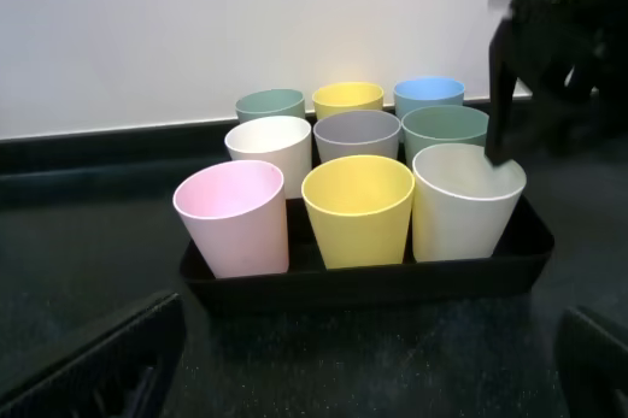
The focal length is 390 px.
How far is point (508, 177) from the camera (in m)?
0.26
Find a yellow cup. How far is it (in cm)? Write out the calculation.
Location: (359, 187)
Edges: (356, 155), (364, 265)
Span in the image = √((364 - 356)² + (265 - 155)²) = 110 px
Actual span ≈ 7.8 cm
Depth = focal length · actual span / span in the image = 390 · 7.8 / 110 = 27.7 cm
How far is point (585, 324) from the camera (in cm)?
8.5
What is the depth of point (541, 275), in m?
0.29
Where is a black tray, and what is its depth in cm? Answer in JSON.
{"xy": [311, 287], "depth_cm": 26.1}
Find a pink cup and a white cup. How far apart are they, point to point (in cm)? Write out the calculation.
Pink cup: pixel (230, 196), depth ≈ 28.0 cm
White cup: pixel (467, 207), depth ≈ 23.2 cm
Difference in the image plane ≈ 15.5 cm
Depth difference = 28.0 - 23.2 = 4.8 cm
Straight-line distance = √(difference in the image plane² + depth difference²) = √(15.5² + 4.8²) = 16.2 cm
